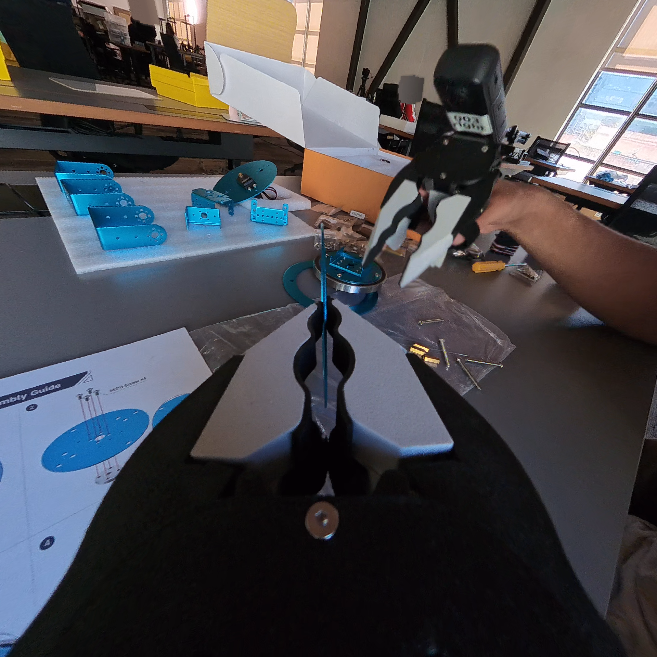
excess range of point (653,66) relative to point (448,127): 1.88 m
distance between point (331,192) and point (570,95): 6.51 m
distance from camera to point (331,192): 0.56 m
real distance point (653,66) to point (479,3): 2.87 m
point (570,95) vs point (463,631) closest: Point (463,631)
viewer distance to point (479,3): 4.73 m
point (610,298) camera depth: 0.35 m
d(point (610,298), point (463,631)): 0.46 m
